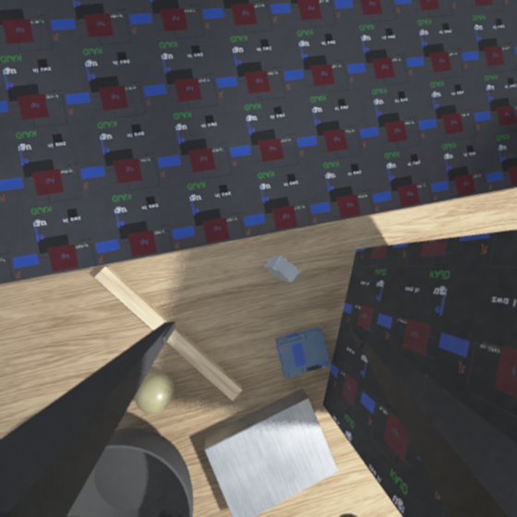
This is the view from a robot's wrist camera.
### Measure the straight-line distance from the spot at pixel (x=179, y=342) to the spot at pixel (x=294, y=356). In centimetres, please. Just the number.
13.3

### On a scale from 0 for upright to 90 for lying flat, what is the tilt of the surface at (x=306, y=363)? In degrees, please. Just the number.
90

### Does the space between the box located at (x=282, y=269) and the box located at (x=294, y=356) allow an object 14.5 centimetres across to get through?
No

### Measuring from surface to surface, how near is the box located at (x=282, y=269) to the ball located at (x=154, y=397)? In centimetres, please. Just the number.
16.1

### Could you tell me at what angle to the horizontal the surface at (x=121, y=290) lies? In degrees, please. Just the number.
1

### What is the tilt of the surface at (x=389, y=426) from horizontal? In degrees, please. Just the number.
90

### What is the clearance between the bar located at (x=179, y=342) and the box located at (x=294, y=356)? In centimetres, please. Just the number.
5.2

